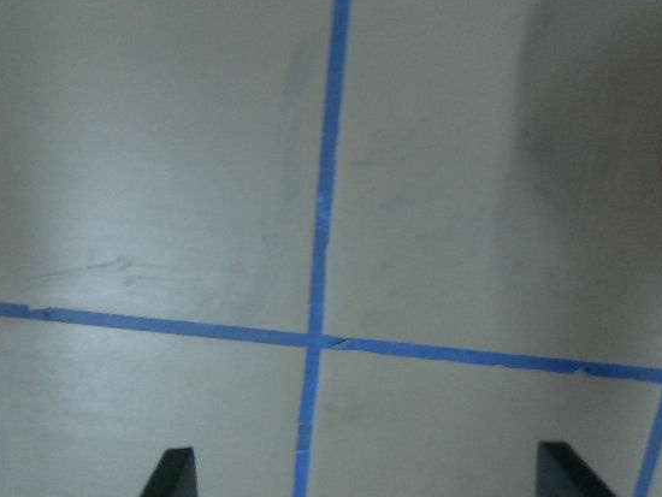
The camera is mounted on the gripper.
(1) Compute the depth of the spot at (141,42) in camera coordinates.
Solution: 32.1cm
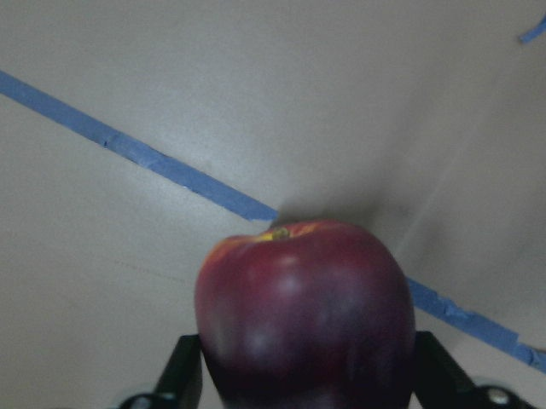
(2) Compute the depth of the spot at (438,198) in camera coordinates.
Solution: 15.0cm
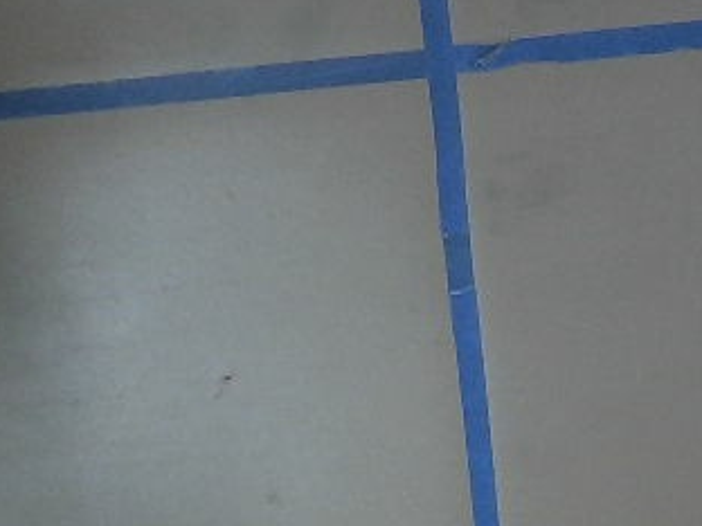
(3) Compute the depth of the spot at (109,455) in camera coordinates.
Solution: 42.2cm
